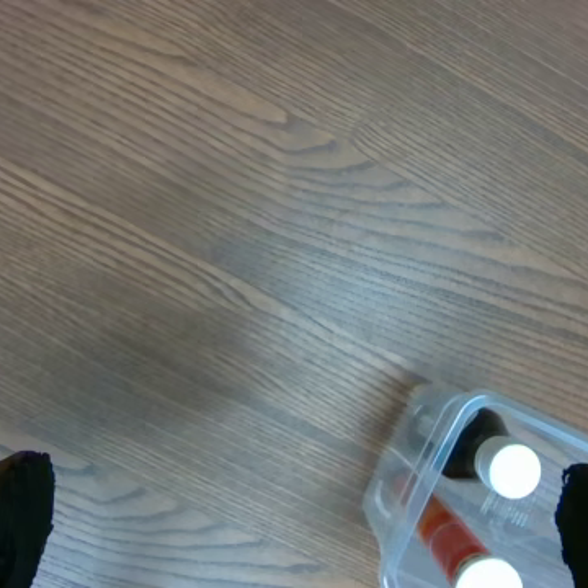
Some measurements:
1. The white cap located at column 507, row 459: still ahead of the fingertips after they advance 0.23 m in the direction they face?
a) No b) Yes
a) No
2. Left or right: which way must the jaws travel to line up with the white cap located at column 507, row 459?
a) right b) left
a) right
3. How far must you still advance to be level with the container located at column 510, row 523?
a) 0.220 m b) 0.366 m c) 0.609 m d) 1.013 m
a) 0.220 m
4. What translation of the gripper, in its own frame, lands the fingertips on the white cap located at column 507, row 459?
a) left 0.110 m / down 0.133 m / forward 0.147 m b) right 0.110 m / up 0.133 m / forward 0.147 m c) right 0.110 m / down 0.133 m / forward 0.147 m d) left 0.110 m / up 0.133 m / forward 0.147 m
c) right 0.110 m / down 0.133 m / forward 0.147 m
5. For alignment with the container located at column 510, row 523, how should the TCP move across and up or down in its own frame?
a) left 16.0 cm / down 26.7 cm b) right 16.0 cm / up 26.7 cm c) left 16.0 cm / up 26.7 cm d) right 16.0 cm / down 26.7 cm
d) right 16.0 cm / down 26.7 cm
